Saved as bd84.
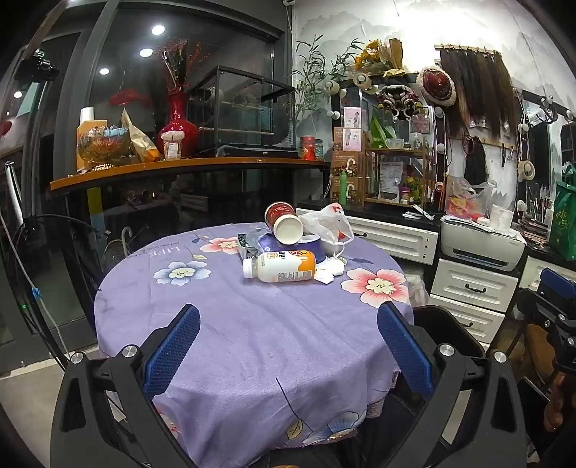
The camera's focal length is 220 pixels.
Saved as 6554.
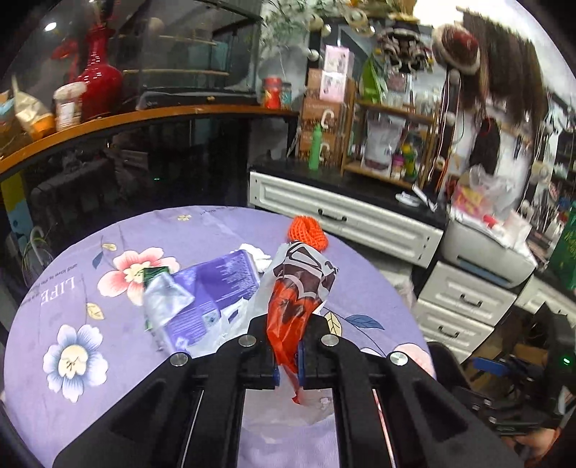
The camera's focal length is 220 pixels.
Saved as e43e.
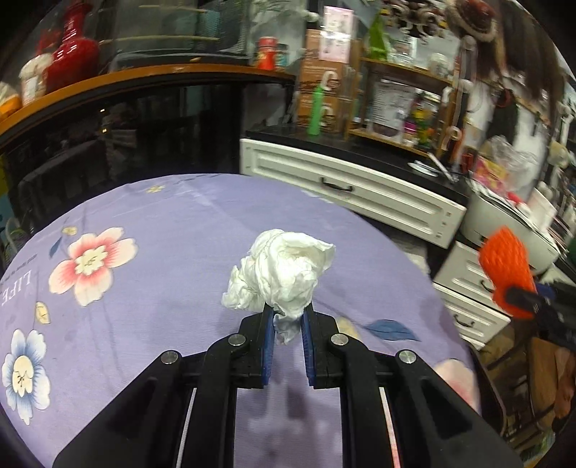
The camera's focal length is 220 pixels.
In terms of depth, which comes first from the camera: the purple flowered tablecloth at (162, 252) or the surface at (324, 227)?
The purple flowered tablecloth at (162, 252) is the nearer one.
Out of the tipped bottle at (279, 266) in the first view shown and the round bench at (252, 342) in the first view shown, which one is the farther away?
My answer is the tipped bottle.
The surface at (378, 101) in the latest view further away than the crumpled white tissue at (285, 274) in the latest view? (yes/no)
Yes
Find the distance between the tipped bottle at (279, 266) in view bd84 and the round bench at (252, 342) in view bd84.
approx 171mm
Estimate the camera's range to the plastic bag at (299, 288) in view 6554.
Roughly 99mm from the viewpoint.
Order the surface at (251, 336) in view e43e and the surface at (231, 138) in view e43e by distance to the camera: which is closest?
The surface at (251, 336) in view e43e is in front.
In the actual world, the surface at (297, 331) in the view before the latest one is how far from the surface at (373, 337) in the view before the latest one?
They're about 243mm apart.
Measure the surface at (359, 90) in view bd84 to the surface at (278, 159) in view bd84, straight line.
Roughly 775mm.
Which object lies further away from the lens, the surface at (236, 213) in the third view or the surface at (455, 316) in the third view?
The surface at (455, 316) in the third view.
